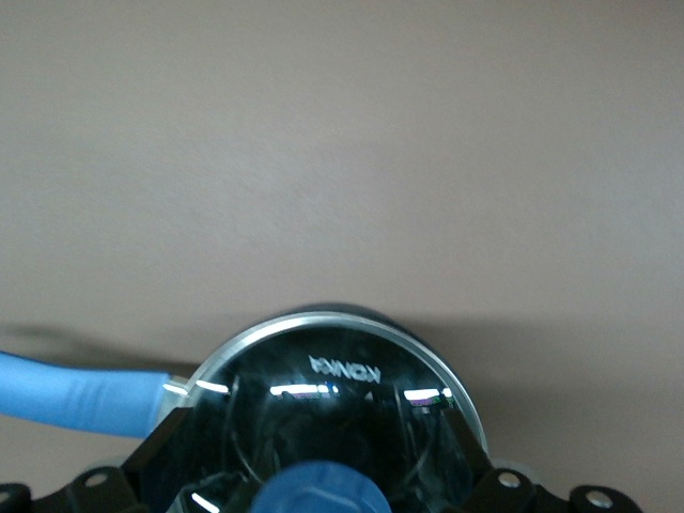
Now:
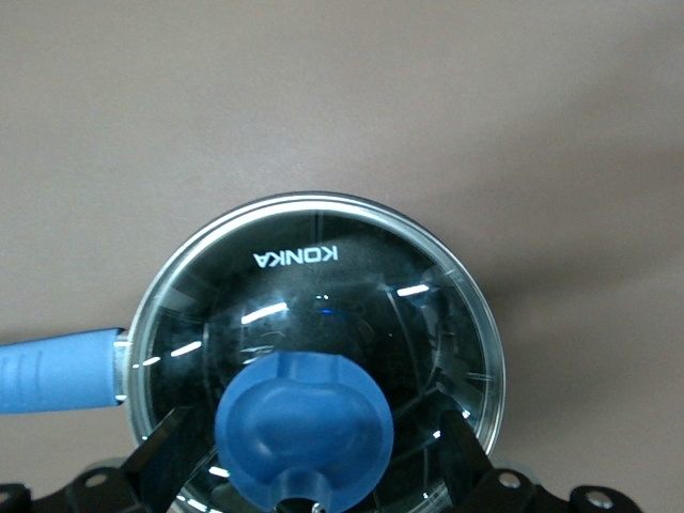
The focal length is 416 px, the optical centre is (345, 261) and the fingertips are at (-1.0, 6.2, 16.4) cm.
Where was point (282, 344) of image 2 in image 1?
[307, 425]
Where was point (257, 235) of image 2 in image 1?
[316, 341]
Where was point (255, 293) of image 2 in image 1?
[298, 381]
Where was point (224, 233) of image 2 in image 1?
[290, 327]
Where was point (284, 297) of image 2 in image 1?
[321, 391]
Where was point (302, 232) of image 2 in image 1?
[355, 350]
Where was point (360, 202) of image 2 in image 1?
[408, 337]
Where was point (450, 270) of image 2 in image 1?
[460, 402]
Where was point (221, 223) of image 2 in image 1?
[289, 318]
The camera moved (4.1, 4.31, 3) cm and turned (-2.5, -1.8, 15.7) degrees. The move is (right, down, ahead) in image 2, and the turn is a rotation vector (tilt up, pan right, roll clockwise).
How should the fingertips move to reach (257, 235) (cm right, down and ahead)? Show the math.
Match in image 1: (316, 341)
Lens distortion: small
With the camera's turn undone = (316, 341) rotated by (2.5, 1.8, -15.7) degrees = (349, 326)
Parallax in x = 349 - 257 = 92 px
Pixels from centre = 349 - 345 = 4 px
Depth = (focal length · move right - pixels from centre · move ahead) / parallax = (416 · 4.1 - 4 · 3) / 92 = (1705.6 - 12) / 92 = 1693.6 / 92 = 18.4 cm
Right of the camera = (x - centre x) · depth / focal length = (257 - 345) · 18.4 / 416 = -3.9 cm
Down from the camera = (y - centre y) · depth / focal length = (235 - 261) · 18.4 / 416 = -1.1 cm
From the fingertips = (right, down, depth) - fingertips = (-3.9, -1.1, 18.4) - (-1.0, 6.2, 16.4) = (-2.9, -7.3, 2.0) cm
Between the fingers? no
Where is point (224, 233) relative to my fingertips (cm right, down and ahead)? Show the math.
Match in image 1: (290, 327)
Lens distortion: small
With the camera's turn undone = (290, 327) rotated by (2.5, 1.8, -15.7) degrees = (321, 319)
Parallax in x = 321 - 224 = 97 px
Pixels from centre = 321 - 345 = -24 px
Depth = (focal length · move right - pixels from centre · move ahead) / parallax = (416 · 4.1 - (-24) · 3) / 97 = (1705.6 - (-72)) / 97 = 1777.6 / 97 = 18.3 cm
Right of the camera = (x - centre x) · depth / focal length = (224 - 345) · 18.3 / 416 = -5.3 cm
Down from the camera = (y - centre y) · depth / focal length = (233 - 261) · 18.3 / 416 = -1.2 cm
From the fingertips = (right, down, depth) - fingertips = (-5.3, -1.2, 18.3) - (-1.0, 6.2, 16.4) = (-4.3, -7.4, 1.9) cm
Between the fingers? no
